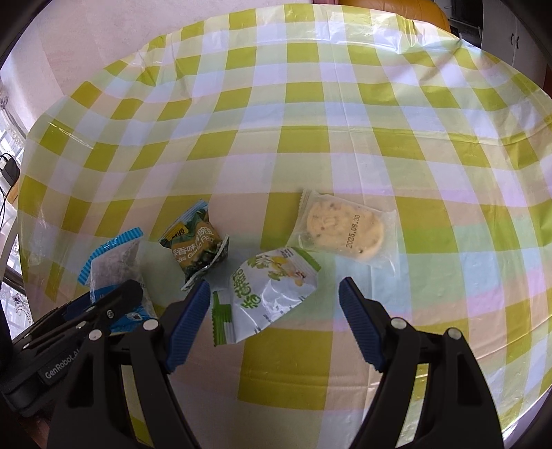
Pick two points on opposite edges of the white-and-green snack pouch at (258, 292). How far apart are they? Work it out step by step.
Physical span ~ 3.7 cm
Opposite edges: (240, 266), (277, 319)
Span in pixels = sqrt((277 - 240)**2 + (319 - 266)**2) = 65 px
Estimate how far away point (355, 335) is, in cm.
8.6
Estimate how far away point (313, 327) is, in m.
0.124
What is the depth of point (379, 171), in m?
0.183
